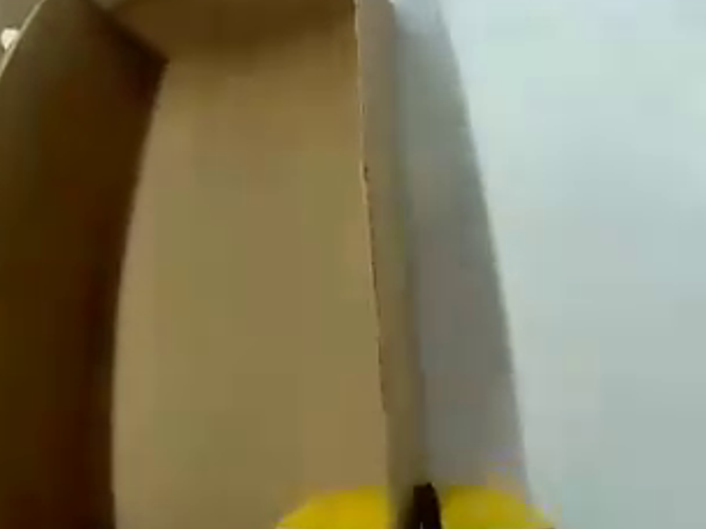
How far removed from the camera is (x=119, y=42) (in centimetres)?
22.6

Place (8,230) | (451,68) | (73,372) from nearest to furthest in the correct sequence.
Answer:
(8,230) → (73,372) → (451,68)

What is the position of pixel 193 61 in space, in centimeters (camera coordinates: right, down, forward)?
(-9.2, -11.4, 25.0)

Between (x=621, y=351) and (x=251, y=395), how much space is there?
0.13 meters

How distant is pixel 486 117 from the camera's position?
19.5 cm

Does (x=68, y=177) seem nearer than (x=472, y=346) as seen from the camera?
No

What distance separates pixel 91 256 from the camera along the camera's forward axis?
0.20 m

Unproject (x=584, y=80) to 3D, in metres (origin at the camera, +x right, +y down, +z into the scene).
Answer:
(0.101, -0.083, 0.190)

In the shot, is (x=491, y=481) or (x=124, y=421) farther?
(x=124, y=421)

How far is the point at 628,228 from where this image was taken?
16.2cm

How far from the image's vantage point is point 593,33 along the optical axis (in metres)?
0.20

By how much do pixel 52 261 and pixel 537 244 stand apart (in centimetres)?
19.5

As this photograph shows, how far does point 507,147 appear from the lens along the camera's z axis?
0.19 metres

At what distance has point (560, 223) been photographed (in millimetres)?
170

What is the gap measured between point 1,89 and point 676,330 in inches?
10.95

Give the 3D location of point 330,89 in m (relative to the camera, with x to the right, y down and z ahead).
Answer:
(-0.011, -0.079, 0.212)

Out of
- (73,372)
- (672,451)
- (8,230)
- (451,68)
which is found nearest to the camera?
(672,451)

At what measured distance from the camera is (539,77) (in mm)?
196

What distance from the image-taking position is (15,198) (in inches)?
6.41

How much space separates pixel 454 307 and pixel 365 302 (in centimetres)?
3.1

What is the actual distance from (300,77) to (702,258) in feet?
0.63

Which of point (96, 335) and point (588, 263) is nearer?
point (588, 263)

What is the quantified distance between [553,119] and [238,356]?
158 millimetres
